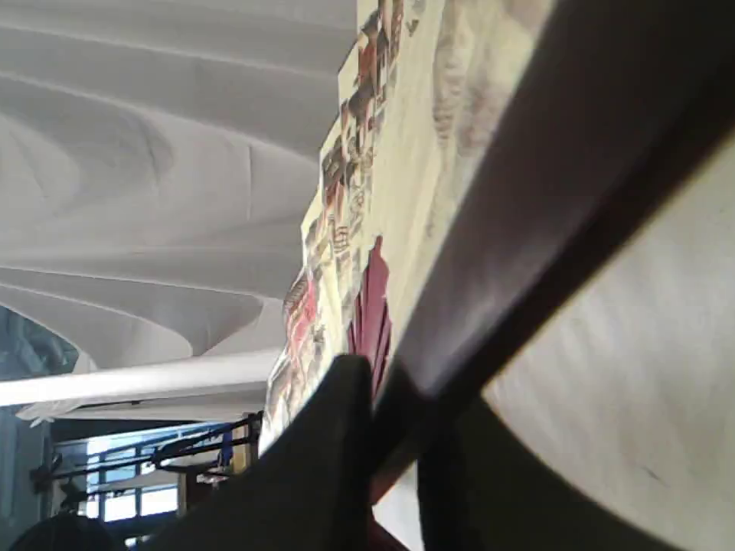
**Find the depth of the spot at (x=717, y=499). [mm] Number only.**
174

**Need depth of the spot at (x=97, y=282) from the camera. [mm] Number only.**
2243

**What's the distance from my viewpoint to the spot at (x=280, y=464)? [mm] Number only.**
80

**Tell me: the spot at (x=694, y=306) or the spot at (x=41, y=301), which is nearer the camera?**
spot at (x=694, y=306)

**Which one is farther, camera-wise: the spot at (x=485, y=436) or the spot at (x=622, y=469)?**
spot at (x=622, y=469)

